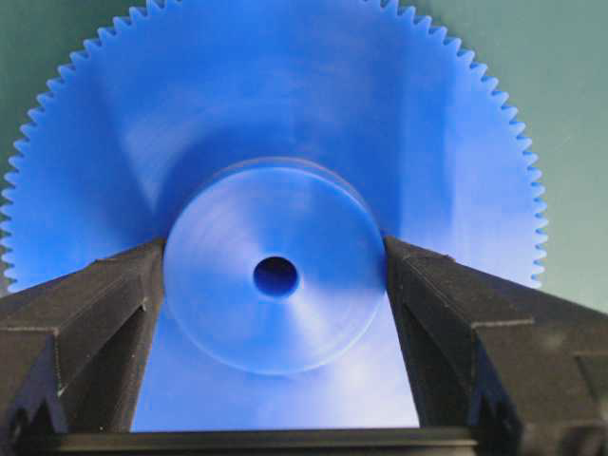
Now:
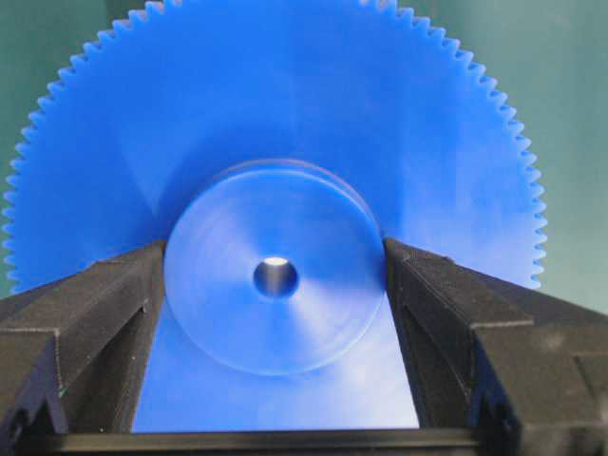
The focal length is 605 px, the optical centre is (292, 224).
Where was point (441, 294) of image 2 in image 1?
on the gripper
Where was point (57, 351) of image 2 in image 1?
on the gripper
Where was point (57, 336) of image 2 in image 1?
on the gripper
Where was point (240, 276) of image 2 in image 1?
moved
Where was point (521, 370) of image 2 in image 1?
on the gripper
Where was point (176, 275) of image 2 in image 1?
moved
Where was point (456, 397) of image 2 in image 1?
on the gripper
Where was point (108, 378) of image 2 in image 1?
on the gripper
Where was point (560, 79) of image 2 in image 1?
out of view
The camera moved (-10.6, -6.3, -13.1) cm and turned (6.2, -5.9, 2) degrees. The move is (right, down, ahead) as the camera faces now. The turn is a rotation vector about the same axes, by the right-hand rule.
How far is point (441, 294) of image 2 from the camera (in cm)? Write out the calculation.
In image 1: it moves with the camera, so can't triangulate
Depth by eye ≈ 11.5 cm
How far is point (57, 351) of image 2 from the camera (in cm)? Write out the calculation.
In image 1: it moves with the camera, so can't triangulate
Depth by eye ≈ 10.1 cm
